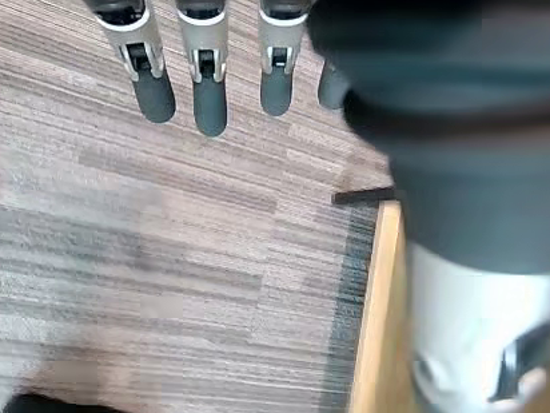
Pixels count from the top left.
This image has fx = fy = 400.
The distance between the lens and the surface at (350, 281) is 700 mm.
The surface at (180, 322) sits 569 mm from the camera.
Judging by eye, the surface at (207, 112) is 171 mm from the camera.
Comparing how far the surface at (122, 345) and the surface at (329, 320) are from the camera, the nearer is the surface at (122, 345).
From where the picture was taken, the surface at (373, 297) is about 602 mm away.
